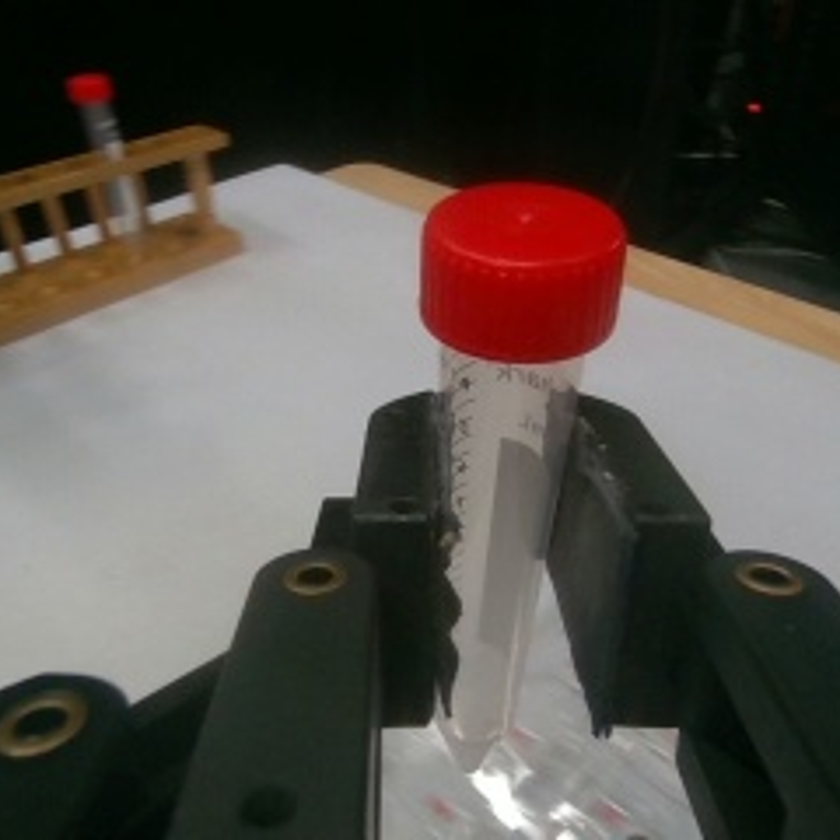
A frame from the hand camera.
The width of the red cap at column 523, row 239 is 1.7 cm.
